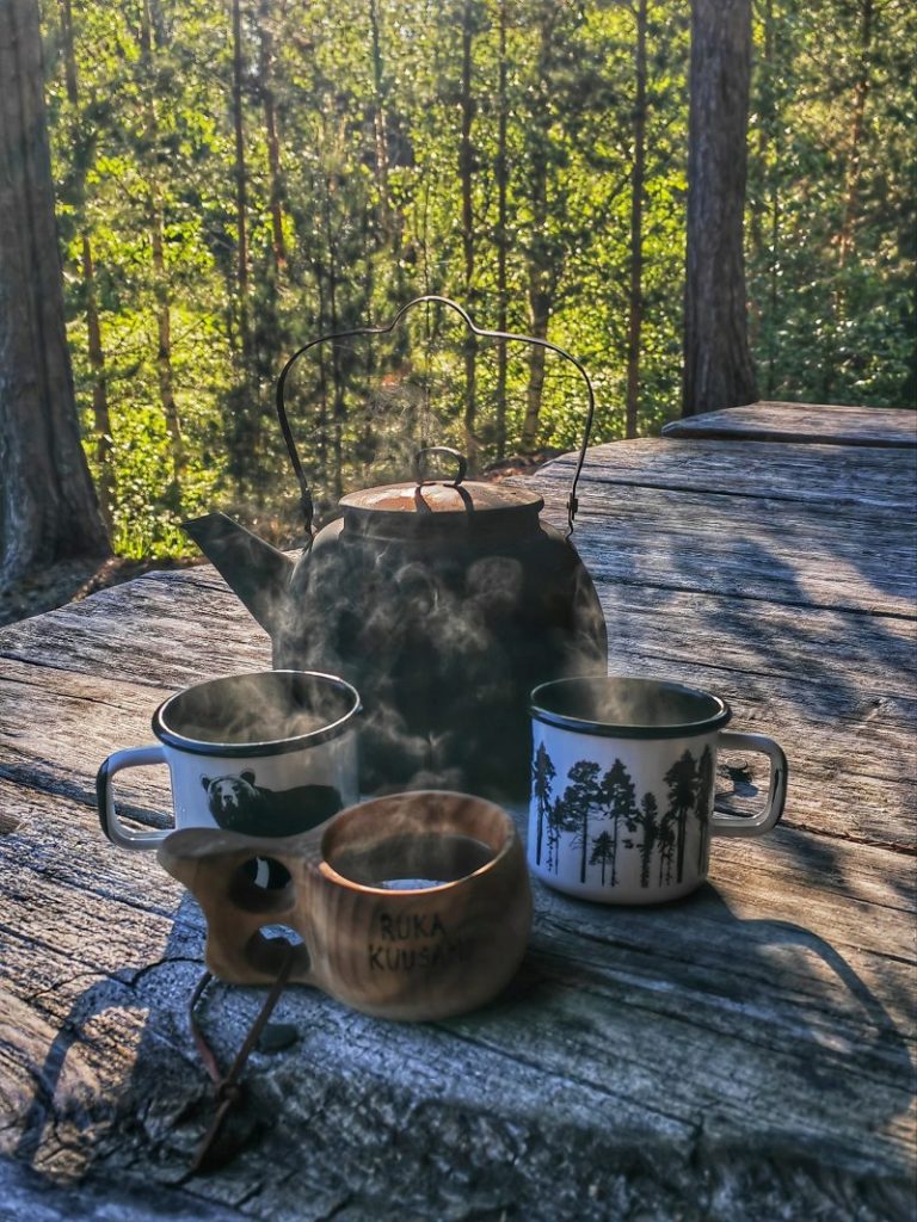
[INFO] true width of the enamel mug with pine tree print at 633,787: 98 mm
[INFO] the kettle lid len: 96 mm
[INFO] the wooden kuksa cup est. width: 81 mm
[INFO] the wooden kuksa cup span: 141 mm
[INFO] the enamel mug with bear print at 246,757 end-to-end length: 113 mm
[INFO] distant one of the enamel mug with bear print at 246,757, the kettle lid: The kettle lid
